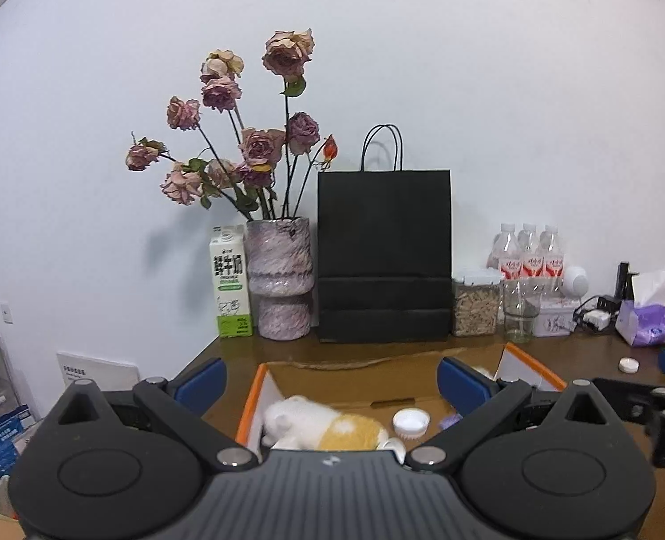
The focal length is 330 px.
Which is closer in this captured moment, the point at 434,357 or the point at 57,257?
the point at 434,357

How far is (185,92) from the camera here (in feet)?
2.288

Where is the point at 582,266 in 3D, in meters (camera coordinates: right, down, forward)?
(0.643, -0.015, 0.677)

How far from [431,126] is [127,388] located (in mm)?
1127

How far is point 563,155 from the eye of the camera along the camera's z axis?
0.637 m

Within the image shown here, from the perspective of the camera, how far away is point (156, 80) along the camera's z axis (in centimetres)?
69.6

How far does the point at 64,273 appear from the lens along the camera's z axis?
2.697ft

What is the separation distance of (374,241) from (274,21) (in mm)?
612

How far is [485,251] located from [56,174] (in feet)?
4.212

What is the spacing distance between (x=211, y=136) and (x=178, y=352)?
0.570 meters

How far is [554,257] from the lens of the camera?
2.120 feet

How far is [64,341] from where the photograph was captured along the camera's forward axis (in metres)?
0.869

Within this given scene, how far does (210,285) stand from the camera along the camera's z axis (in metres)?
0.777

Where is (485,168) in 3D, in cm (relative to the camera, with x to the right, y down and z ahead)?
(34.5, -23.0, 66.8)

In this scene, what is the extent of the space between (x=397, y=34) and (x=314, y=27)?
0.199m

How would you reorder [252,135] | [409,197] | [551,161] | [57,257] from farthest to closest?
[57,257], [551,161], [409,197], [252,135]

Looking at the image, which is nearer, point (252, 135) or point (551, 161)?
point (252, 135)

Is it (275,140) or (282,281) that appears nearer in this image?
(275,140)

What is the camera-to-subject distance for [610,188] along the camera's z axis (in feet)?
2.076

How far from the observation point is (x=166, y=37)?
670mm

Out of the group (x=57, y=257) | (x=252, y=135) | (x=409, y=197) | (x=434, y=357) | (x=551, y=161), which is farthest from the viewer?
(x=57, y=257)

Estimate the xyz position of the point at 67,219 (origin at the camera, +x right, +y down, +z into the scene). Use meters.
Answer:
(-0.836, -0.165, 0.789)

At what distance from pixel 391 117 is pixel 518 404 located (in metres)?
0.705
